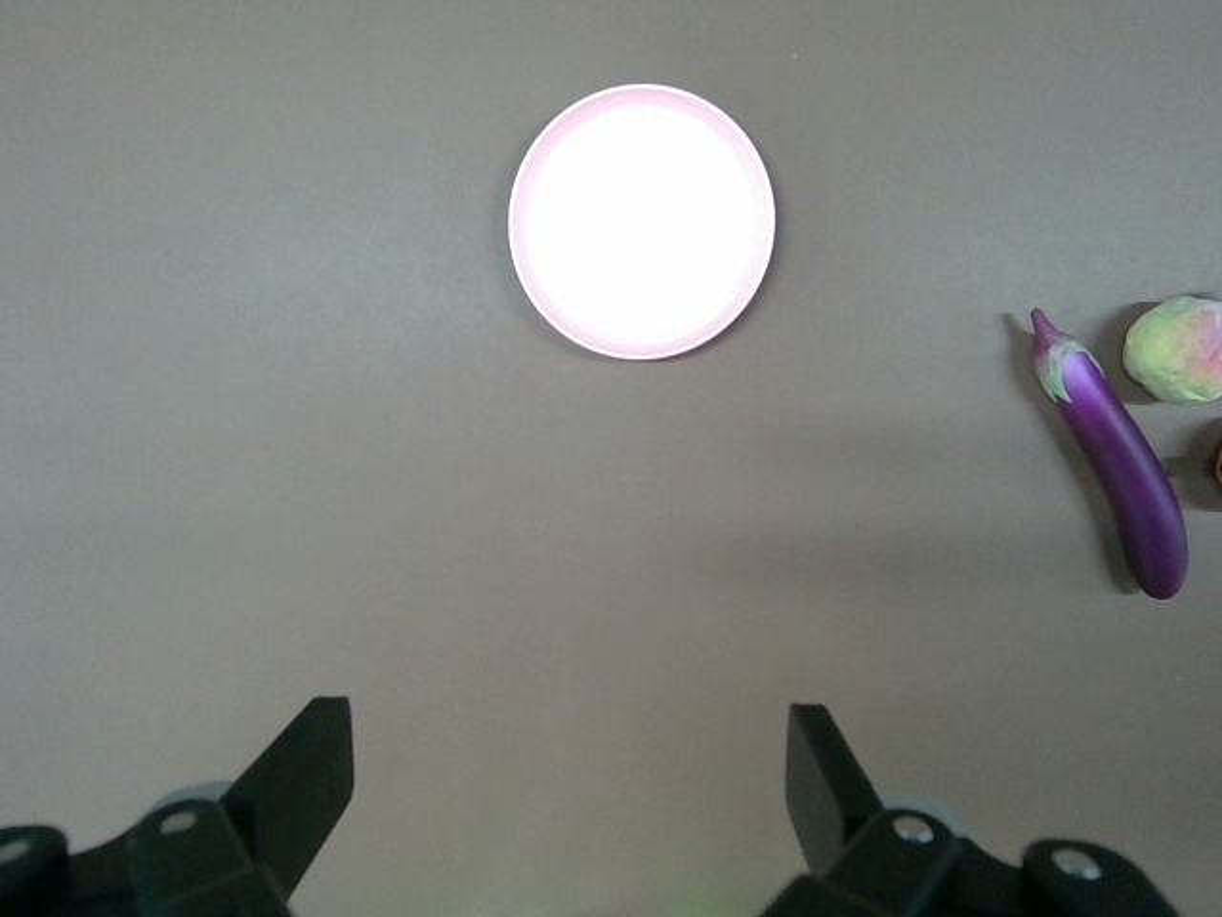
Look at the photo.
The purple eggplant at 1117,459, length end to end in cm? ~23 cm.
Find the distance between the purple eggplant at 1117,459 and the pink plate at 642,220. Give it in cm. ~40 cm.
Say the depth of the pinkish peach-like fruit at 1177,350. Give it in cm. ~52 cm.
